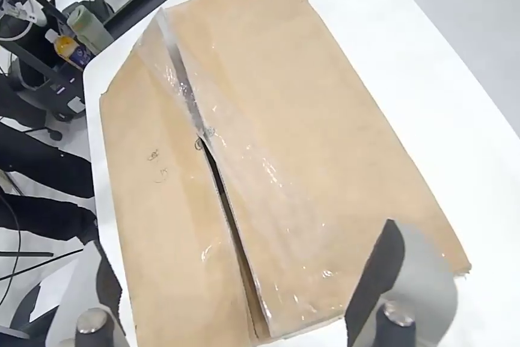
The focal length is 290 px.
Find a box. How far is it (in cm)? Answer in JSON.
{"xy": [259, 171], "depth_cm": 19.9}
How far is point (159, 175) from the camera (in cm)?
24.5
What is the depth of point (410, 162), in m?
0.175
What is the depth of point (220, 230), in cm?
20.2
